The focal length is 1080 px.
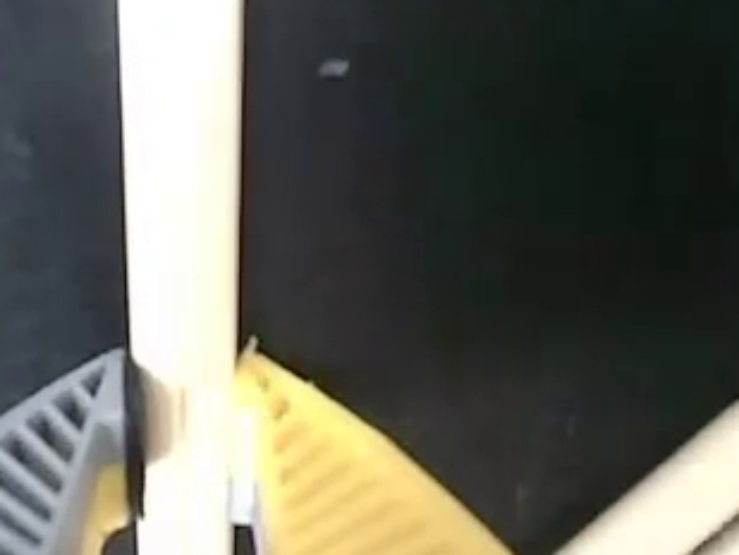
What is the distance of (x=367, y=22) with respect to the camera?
11.8cm

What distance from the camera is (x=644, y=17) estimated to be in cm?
12.0

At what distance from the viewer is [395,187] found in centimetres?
12.6

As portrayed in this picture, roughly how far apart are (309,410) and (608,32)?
0.053 meters

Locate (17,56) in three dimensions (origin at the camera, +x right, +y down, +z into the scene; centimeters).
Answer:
(-3.8, -2.4, 11.4)

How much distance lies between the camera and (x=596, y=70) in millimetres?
123

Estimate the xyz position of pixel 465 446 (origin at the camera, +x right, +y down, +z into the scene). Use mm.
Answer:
(12, 22, 146)

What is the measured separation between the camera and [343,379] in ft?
0.451

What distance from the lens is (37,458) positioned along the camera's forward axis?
109mm

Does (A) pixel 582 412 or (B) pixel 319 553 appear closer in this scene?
(B) pixel 319 553

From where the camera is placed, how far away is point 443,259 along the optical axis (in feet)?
0.431

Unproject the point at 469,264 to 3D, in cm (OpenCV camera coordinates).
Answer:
(1.2, -0.2, 13.3)

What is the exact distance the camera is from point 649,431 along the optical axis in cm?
14.5

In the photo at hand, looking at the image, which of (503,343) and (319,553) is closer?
(319,553)

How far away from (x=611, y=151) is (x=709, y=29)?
1.7 cm

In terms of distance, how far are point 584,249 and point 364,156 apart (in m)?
0.029

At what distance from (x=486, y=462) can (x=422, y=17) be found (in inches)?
2.41

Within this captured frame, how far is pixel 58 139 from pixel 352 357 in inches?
1.78

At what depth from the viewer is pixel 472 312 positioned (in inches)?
5.37
